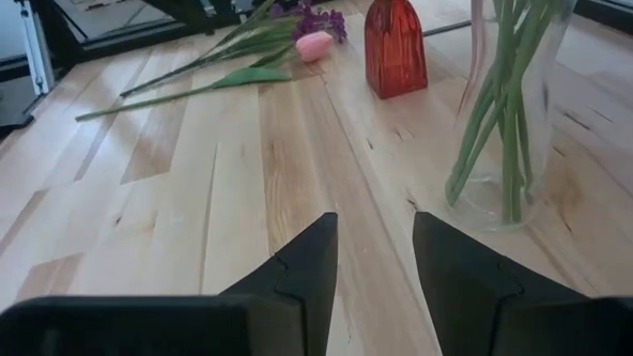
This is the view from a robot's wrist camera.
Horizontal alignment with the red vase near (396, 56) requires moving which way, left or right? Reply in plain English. Relative to the end effector, the red vase near (396, 56) falls on the right.
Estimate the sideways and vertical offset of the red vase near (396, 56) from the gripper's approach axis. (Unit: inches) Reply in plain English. To line the gripper up with the red vase near (396, 56) in its own frame, it should move 1.6in right and 1.5in up.
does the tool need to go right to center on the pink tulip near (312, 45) no
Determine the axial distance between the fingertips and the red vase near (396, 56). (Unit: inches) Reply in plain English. The forward distance from the fingertips along the gripper's axis to the red vase near (396, 56) is 9.8in.
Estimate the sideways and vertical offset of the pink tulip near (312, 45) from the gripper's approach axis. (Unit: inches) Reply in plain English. The alignment correction needed for the pink tulip near (312, 45) in the gripper's frame is 1.9in left and 1.7in up.
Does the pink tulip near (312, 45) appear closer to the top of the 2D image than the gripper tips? Yes.
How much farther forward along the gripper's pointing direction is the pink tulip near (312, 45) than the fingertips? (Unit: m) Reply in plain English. For the fingertips to be even with the pink tulip near (312, 45), the arm must advance 0.364m.
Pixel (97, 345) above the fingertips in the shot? No.
